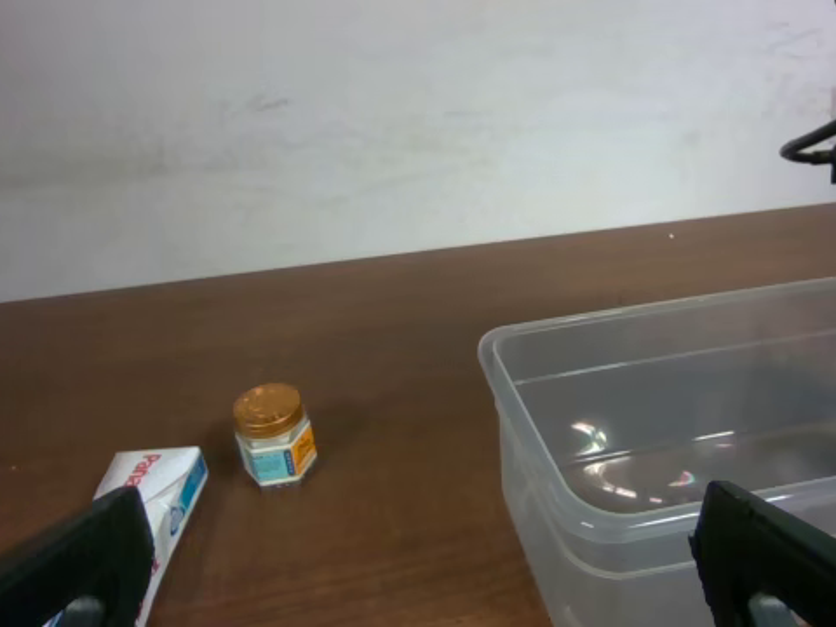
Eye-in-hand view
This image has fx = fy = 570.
**How wide is the jar from the gripper's point of view?**
4.0 centimetres

**Between the jar at [274, 434] and the box at [664, 397], how far is it?**
22.3 centimetres

**What's the end-to-end length of the jar?**
6.0 centimetres

**how far away is the box at [664, 397] from the camera in this shot**
32.3 centimetres

**camera to the jar distance pls**
31.8 centimetres

